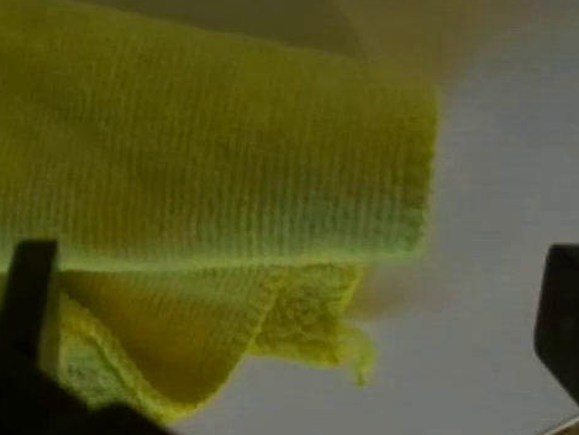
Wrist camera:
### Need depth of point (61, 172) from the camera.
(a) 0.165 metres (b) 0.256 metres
a

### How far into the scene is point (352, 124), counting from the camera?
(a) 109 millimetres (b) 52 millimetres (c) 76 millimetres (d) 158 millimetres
d

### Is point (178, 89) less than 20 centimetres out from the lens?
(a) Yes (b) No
a

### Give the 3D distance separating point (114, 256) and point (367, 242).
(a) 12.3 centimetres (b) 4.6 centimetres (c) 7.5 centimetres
b

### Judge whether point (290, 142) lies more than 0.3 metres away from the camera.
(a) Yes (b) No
b

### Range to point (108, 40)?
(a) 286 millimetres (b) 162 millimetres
b

